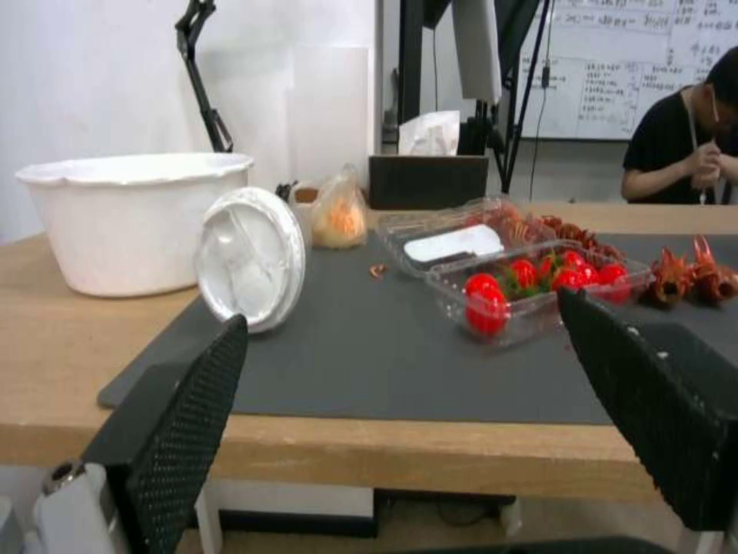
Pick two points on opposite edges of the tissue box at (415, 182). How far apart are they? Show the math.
Physical size ~ 22.7 cm
Opposite edges: (369, 182), (486, 182)
Size in pixels = 486 - 369 = 117 px
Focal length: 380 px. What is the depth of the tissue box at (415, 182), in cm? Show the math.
Depth = focal length * physical size / size in pixels = 380 * 22.7 / 117 = 73.7 cm
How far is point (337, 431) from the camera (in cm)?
22.1
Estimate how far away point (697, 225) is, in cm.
64.7
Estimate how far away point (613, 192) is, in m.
2.73
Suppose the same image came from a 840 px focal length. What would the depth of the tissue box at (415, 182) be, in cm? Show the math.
Depth = focal length * physical size / size in pixels = 840 * 22.7 / 117 = 163.0 cm
